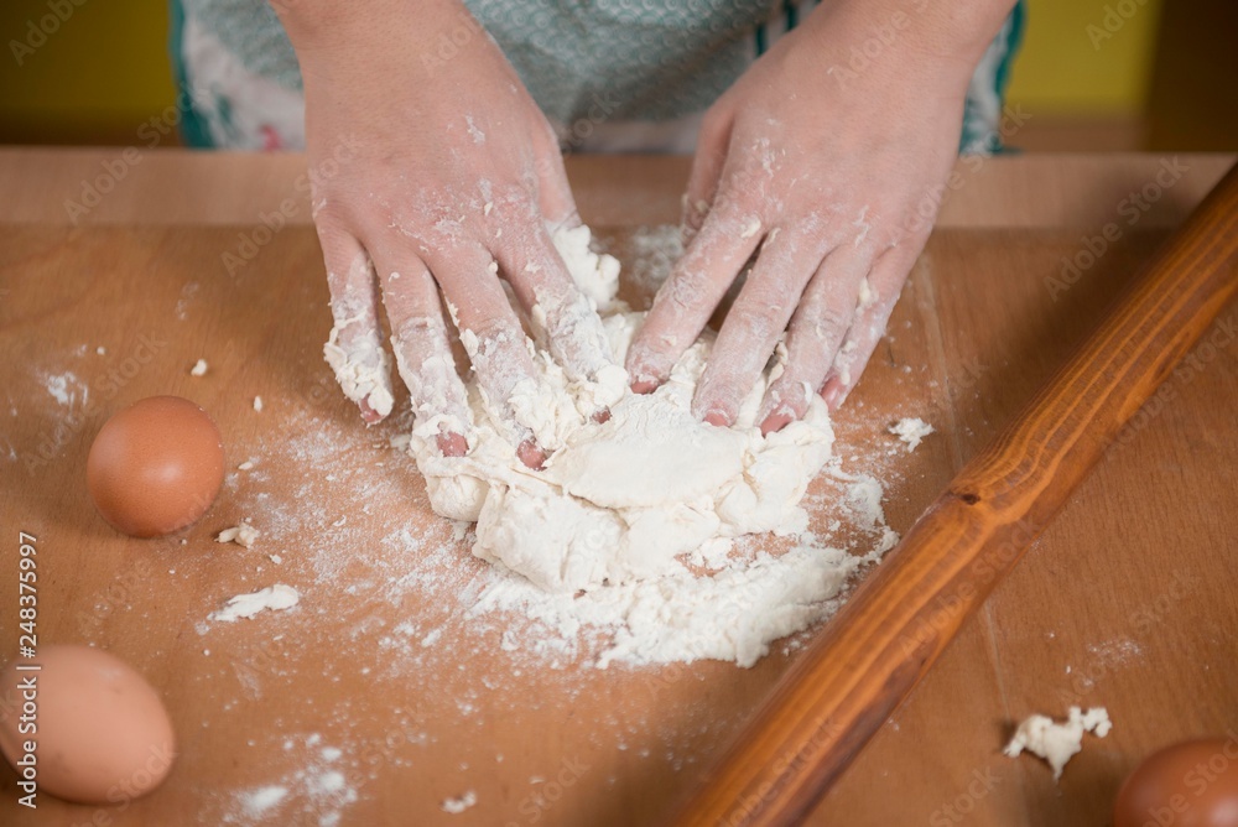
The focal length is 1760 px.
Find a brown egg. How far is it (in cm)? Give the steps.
Position in the image: (155, 466)
Endpoints: (108, 521), (204, 411)
Span in pixels = √((204 − 108)² + (521 − 411)²) = 146 px
Real span ≈ 4.6 cm
Depth = focal length × real span / span in pixels = 1760 × 4.6 / 146 = 55.5 cm
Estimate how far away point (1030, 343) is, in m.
0.621
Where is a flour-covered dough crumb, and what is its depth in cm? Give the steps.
Position in the image: (1059, 736)
Endpoints: (1005, 752), (1109, 721)
Span in pixels = √((1109 − 1005)² + (752 − 721)²) = 109 px
Real span ≈ 3.1 cm
Depth = focal length × real span / span in pixels = 1760 × 3.1 / 109 = 50.1 cm
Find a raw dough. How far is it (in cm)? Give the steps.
Position in the image: (618, 461)
Endpoints: (421, 468), (830, 450)
Span in pixels = √((830 − 421)² + (468 − 450)²) = 409 px
Real span ≈ 13.0 cm
Depth = focal length × real span / span in pixels = 1760 × 13.0 / 409 = 55.9 cm
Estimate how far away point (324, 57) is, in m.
0.593
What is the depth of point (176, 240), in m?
0.659
